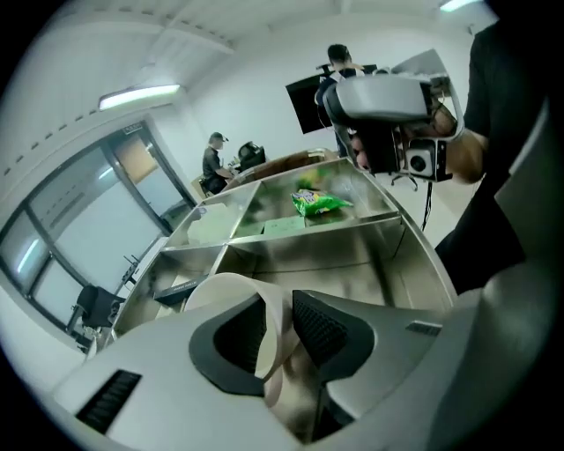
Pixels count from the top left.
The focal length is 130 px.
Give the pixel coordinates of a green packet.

318,203

